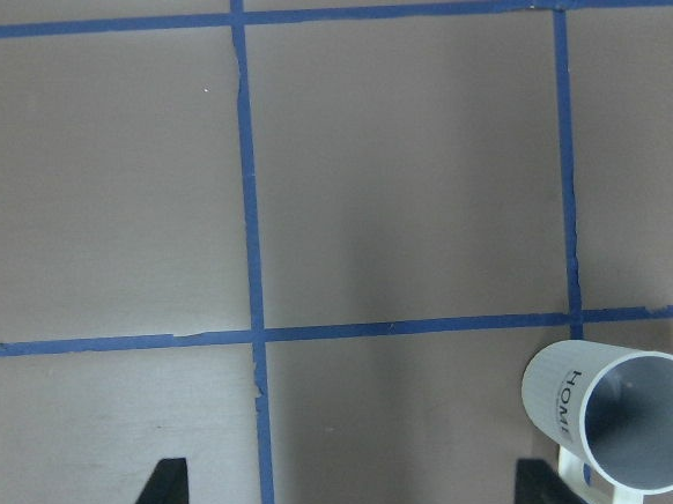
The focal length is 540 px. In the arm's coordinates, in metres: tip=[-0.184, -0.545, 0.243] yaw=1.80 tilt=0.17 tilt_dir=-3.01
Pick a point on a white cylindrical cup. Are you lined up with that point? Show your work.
White cylindrical cup: pixel (569, 399)
Where the gripper would land: (320, 373)
Error right in the picture: about 0.150 m
Error up in the picture: about -0.009 m
Picture right, in the arm's axes = (cos(yaw), sin(yaw)) = (cos(1.80), sin(1.80)) = (-0.227, 0.974)
Picture up, in the arm's axes = (-sin(yaw), cos(yaw)) = (-0.974, -0.227)
Move = error right * picture right + error up * picture up = 0.150 * (-0.227, 0.974) + (-0.009) * (-0.974, -0.227) = (-0.025, 0.148) m
Goal = tip + move = (-0.184, -0.545) + (-0.025, 0.148) = (-0.209, -0.397) m
Distance to move = sqrt((-0.025)^2 + 0.148^2) = 0.150 m
Lined up (within 0.02 m)? 0.150 >= 0.02, so no
